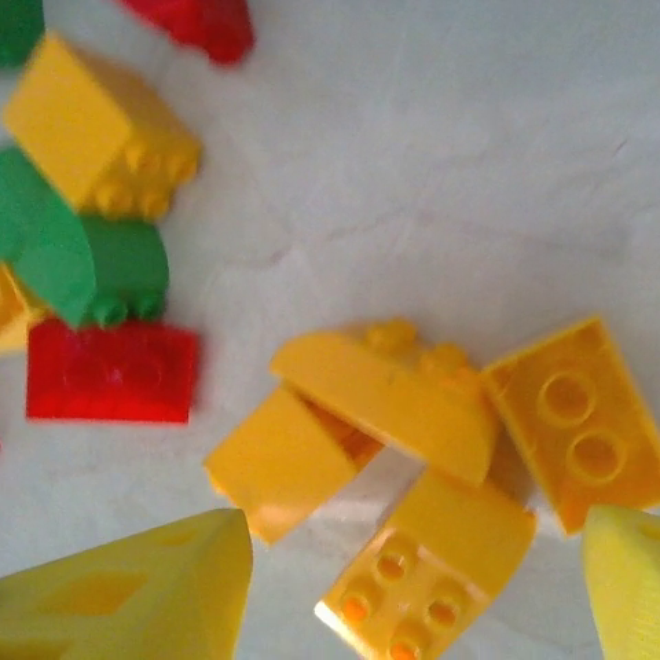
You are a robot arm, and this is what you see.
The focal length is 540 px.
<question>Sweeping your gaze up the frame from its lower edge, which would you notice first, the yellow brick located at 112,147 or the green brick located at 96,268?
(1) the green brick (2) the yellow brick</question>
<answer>(1) the green brick</answer>
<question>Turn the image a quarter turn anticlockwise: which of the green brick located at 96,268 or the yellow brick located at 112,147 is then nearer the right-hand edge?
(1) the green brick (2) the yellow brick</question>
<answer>(1) the green brick</answer>
